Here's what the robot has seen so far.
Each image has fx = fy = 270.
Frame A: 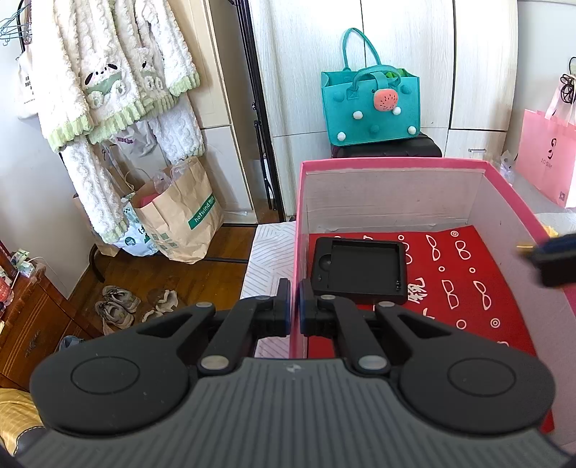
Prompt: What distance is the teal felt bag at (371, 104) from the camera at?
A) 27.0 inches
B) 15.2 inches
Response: A) 27.0 inches

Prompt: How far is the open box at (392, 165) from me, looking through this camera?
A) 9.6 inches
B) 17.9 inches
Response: A) 9.6 inches

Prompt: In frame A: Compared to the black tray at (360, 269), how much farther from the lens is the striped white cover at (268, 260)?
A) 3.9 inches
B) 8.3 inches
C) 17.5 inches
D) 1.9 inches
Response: D) 1.9 inches

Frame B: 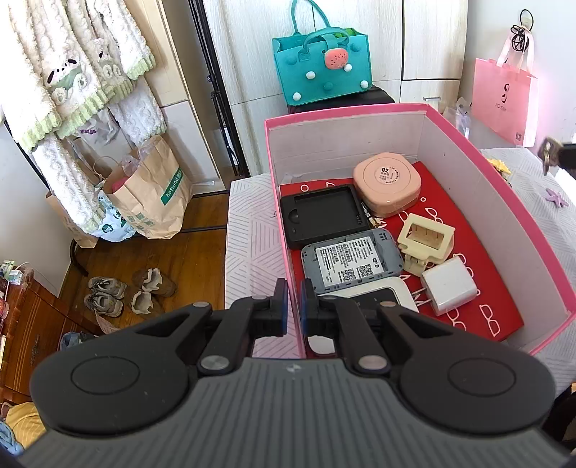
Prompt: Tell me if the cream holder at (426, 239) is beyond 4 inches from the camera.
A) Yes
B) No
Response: A) Yes

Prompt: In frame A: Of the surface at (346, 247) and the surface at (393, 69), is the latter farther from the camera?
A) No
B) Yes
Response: B) Yes

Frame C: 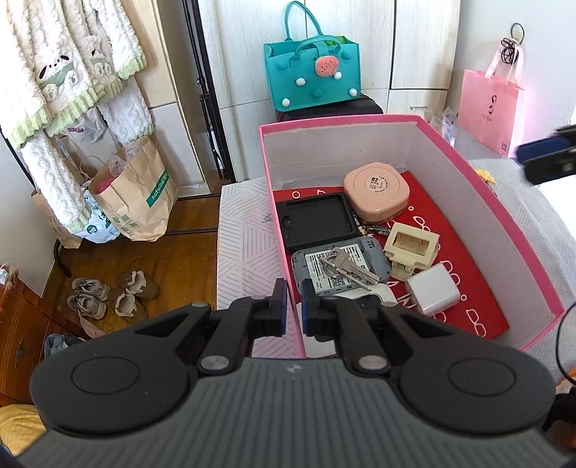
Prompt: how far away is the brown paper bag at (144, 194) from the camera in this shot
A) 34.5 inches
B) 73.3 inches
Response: A) 34.5 inches

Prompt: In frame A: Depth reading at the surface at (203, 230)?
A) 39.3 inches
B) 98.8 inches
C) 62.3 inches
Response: A) 39.3 inches

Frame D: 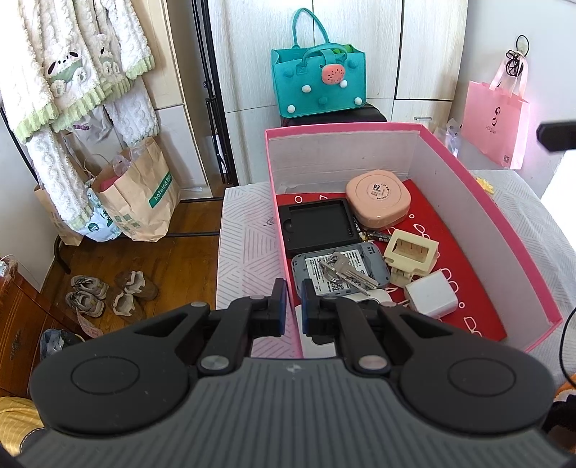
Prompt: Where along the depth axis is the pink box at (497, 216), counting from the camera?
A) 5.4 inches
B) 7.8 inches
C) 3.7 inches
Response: B) 7.8 inches

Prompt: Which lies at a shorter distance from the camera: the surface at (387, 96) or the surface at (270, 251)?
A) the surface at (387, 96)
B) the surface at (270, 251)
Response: B) the surface at (270, 251)

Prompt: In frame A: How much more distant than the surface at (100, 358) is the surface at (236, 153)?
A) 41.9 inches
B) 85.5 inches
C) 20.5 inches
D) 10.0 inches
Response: A) 41.9 inches

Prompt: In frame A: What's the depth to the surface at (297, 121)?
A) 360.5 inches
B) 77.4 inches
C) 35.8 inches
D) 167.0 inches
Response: C) 35.8 inches

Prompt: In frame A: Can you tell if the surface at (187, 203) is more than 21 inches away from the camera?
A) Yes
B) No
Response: A) Yes

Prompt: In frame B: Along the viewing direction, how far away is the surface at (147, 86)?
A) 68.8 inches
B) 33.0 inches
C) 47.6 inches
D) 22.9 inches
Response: B) 33.0 inches

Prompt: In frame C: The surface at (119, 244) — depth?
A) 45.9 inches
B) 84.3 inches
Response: A) 45.9 inches

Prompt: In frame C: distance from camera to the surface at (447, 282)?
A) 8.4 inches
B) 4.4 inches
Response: A) 8.4 inches

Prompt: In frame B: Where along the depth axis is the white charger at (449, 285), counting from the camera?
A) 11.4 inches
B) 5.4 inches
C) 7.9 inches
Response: C) 7.9 inches

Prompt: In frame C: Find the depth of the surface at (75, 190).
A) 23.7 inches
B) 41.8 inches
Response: A) 23.7 inches

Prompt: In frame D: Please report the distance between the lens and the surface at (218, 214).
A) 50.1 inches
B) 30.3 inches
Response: A) 50.1 inches

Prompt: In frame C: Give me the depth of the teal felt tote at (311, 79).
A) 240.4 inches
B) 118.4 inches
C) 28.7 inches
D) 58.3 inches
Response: C) 28.7 inches

